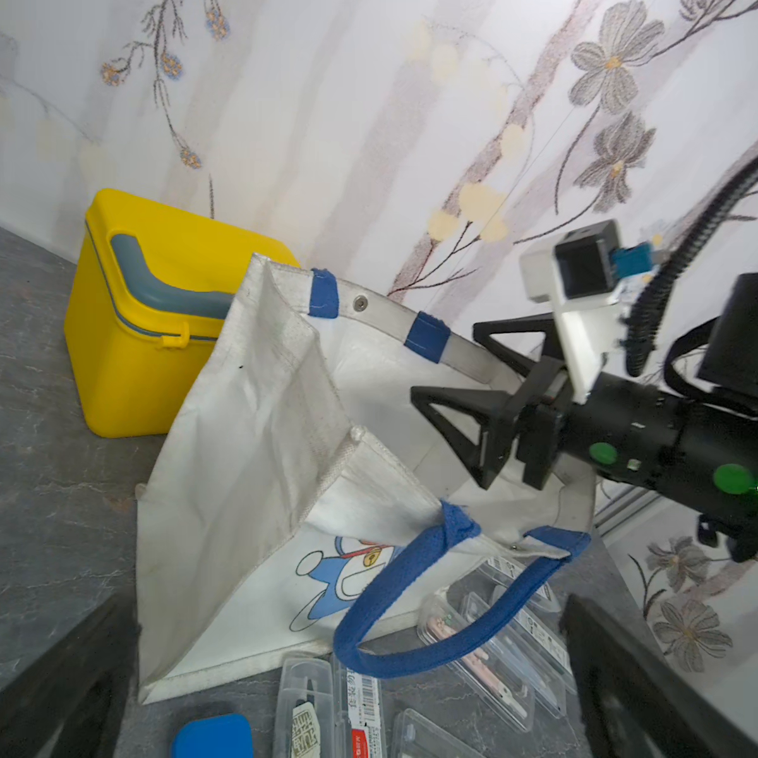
1. If a hook dragged the yellow box near (164, 261) horizontally until it lined up with the picture's centre, would it move right or left?
a) right b) left
a
2. One statement says the yellow box near (164, 261) is right of the image centre; another says it is left. Which should be rejected, the second or the first?
a) the first b) the second
a
